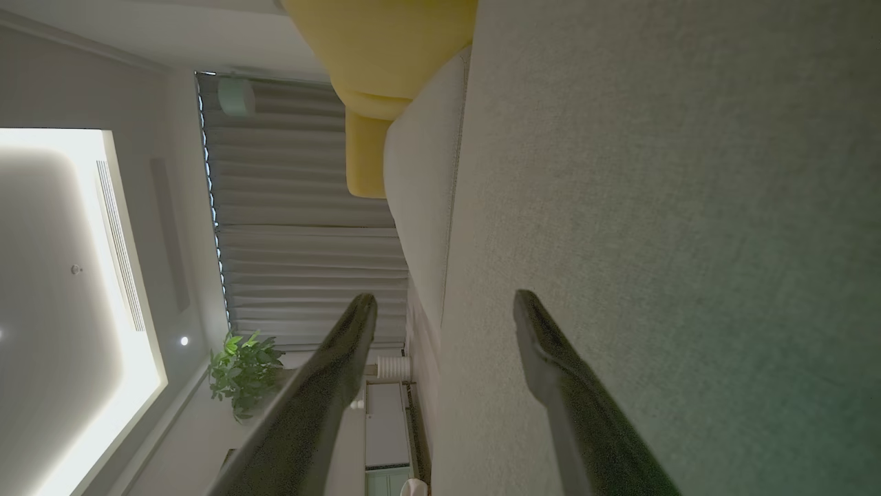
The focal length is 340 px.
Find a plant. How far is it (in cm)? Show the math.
Location: (246, 366)
Opposite edges: (217, 398), (274, 338)
Span in pixels = √((274 − 217)² + (398 − 338)²) = 83 px
Real span ≈ 74.1 cm
Depth = focal length × real span ÷ span in pixels = 340 × 74.1 ÷ 83 = 303.5 cm
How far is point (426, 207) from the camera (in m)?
0.69
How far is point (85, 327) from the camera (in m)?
2.38
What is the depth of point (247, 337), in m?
3.47
